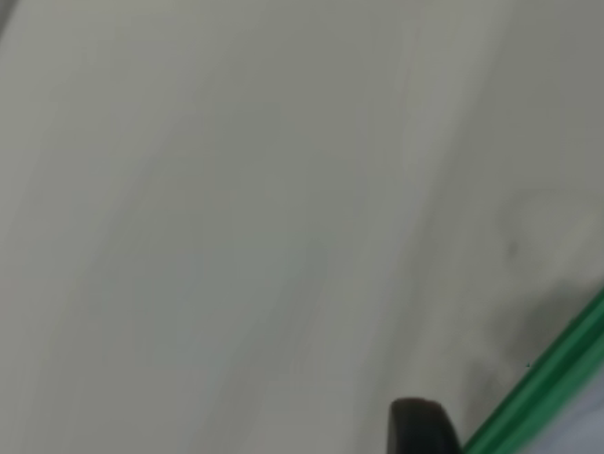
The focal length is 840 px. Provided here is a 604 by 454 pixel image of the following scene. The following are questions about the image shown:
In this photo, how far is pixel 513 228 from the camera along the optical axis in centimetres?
33.0

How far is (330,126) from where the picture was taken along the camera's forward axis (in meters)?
0.362

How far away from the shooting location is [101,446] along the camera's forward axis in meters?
0.378

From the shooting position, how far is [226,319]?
1.200 feet

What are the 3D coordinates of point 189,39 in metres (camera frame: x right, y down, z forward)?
(-0.052, -0.087, 0.394)

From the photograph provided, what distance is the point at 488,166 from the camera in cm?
33.6

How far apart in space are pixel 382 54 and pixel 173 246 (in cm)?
12.4

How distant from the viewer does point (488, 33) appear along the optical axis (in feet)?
1.135

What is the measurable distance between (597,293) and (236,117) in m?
0.168

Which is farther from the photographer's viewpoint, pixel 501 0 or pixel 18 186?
pixel 18 186

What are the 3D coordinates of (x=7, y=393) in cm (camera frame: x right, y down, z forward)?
(-14.1, 8.0, 39.9)

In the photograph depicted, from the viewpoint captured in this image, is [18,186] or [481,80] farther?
[18,186]

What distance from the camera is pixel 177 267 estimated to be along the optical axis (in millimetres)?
378

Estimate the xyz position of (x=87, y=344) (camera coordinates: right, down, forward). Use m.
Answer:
(-0.100, 0.055, 0.388)

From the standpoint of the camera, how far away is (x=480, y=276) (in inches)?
13.03

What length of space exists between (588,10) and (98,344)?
25.0 centimetres

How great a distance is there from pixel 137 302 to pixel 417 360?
0.430 ft

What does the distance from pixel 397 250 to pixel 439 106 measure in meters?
0.060

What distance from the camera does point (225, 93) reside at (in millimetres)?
383

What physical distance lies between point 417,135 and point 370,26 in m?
0.053
